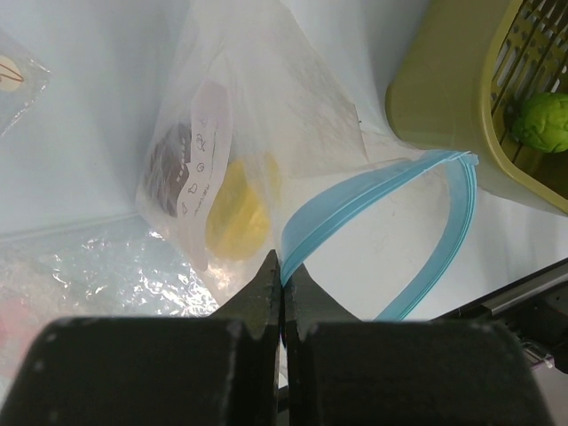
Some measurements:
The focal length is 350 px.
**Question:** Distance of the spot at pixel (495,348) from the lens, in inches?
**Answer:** 1.3 in.

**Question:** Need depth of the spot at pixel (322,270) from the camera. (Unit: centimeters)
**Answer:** 42.3 cm.

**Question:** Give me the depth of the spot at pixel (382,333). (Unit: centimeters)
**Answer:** 3.3 cm.

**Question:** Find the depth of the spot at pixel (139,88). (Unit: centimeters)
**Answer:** 32.3 cm.

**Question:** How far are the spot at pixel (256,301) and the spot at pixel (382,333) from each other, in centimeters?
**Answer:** 6.0 cm.

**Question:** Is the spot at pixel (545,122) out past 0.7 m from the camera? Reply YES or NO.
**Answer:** NO.

